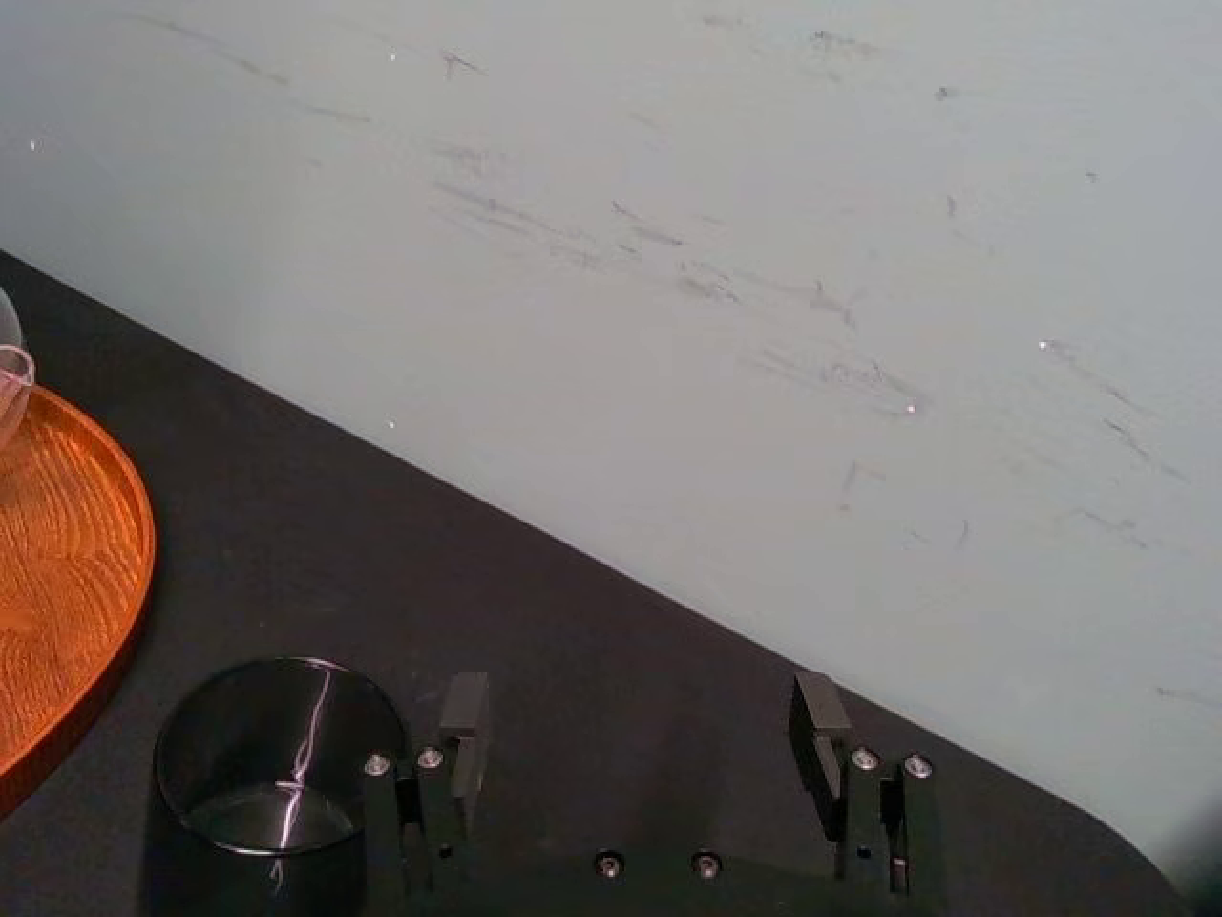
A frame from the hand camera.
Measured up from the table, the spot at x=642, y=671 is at 0 in.
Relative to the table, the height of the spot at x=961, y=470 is 5 in.
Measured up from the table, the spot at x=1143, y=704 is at 3 in.
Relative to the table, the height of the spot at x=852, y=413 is 6 in.
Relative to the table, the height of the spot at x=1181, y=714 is 3 in.
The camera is 9 in above the table.
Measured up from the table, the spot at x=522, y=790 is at 0 in.
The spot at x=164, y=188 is 4 in above the table.
